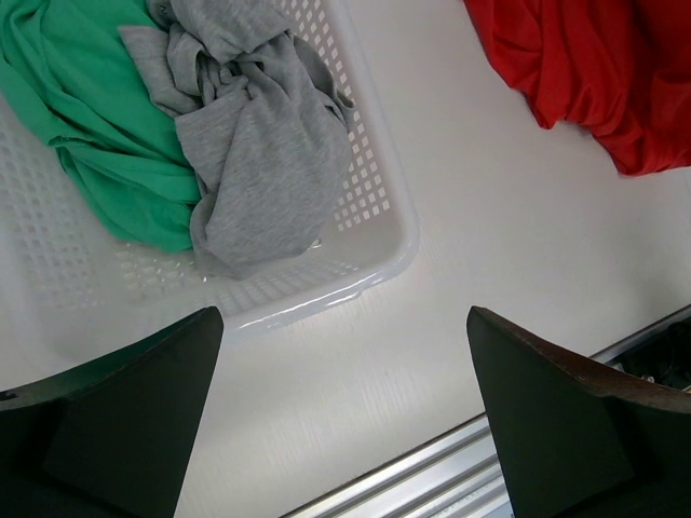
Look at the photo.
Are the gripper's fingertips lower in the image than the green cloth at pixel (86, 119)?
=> yes
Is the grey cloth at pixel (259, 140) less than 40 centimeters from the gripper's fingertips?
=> yes
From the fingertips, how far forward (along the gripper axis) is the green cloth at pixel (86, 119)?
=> roughly 17.0 centimeters
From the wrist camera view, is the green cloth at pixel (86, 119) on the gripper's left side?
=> yes
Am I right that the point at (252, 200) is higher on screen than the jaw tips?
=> yes
